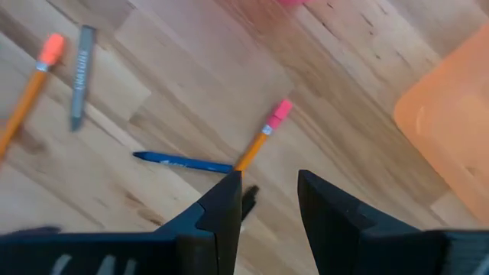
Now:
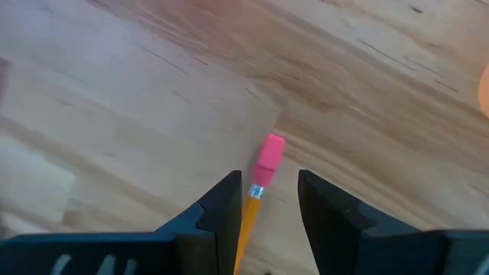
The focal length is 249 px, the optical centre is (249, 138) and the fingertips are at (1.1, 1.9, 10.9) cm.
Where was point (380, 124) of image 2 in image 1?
[345, 114]
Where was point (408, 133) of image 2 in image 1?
[357, 123]
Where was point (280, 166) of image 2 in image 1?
[286, 122]
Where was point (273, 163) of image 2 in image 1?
[282, 116]
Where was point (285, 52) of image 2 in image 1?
[306, 56]
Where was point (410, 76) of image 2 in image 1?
[367, 91]
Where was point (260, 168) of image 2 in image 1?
[273, 116]
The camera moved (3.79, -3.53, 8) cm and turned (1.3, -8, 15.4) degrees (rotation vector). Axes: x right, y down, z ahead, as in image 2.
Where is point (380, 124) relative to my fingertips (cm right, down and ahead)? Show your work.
Same point in image 1: (345, 114)
Lens distortion: small
With the camera's turn undone = (345, 114) rotated by (-1.3, 8, -15.4) degrees = (377, 87)
Parallax in y = 87 − 124 = -37 px
Pixels from centre = 87 − 138 = -51 px
Depth = (focal length × move down − pixels from centre × move ahead) ÷ parallax = (249 × (-3.53) − (-51) × 8) ÷ (-37) = (-878.97 − (-408)) ÷ (-37) = -470.97 ÷ (-37) = 12.7 cm
Right of the camera = (x − centre x) × depth ÷ focal length = (380 − 249) × 12.7 ÷ 249 = 6.7 cm
Down from the camera = (y − centre y) × depth ÷ focal length = (124 − 138) × 12.7 ÷ 249 = -0.7 cm
From the fingertips = (right, down, depth) − fingertips = (6.7, -0.7, 12.7) − (1.1, 1.9, 10.9) = (5.6, -2.6, 1.8) cm
Between the fingers? no
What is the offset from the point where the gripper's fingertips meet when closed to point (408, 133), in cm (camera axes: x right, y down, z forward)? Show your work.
Same point in image 1: (357, 123)
Lens distortion: small
With the camera's turn undone = (357, 123) rotated by (-1.3, 8, -15.4) degrees = (393, 93)
Parallax in y = 93 − 133 = -40 px
Pixels from centre = 93 − 138 = -45 px
Depth = (focal length × move down − pixels from centre × move ahead) ÷ parallax = (249 × (-3.53) − (-45) × 8) ÷ (-40) = (-878.97 − (-360)) ÷ (-40) = -518.97 ÷ (-40) = 13.0 cm
Right of the camera = (x − centre x) × depth ÷ focal length = (408 − 249) × 13.0 ÷ 249 = 8.3 cm
Down from the camera = (y − centre y) × depth ÷ focal length = (133 − 138) × 13.0 ÷ 249 = -0.3 cm
From the fingertips = (right, down, depth) − fingertips = (8.3, -0.3, 13.0) − (1.1, 1.9, 10.9) = (7.2, -2.2, 2.1) cm
Between the fingers? no
